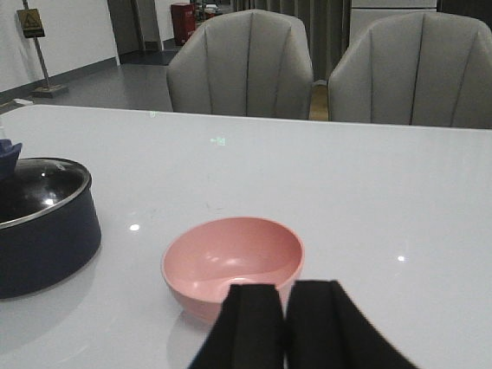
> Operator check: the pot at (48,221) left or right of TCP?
left
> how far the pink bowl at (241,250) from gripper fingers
34.6 centimeters
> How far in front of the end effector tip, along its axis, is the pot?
29.6 centimeters
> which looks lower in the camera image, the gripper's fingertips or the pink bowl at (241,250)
the gripper's fingertips
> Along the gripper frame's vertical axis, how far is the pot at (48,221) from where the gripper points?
down by 10.2 centimeters
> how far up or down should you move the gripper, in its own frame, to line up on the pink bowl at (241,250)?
down by 14.4 centimeters
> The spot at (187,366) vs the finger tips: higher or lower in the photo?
lower
